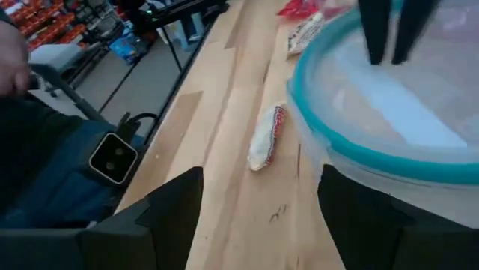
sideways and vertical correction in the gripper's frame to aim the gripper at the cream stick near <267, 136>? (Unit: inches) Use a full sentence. In the gripper's own frame, pointing the fingers straight at the cream stick near <267, 136> calls for a shift of 0.6 inches to the right and 0.9 inches down.
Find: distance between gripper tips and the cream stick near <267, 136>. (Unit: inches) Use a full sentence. From the end effector fingertips to the cream stick near <267, 136> it is 4.4 inches.
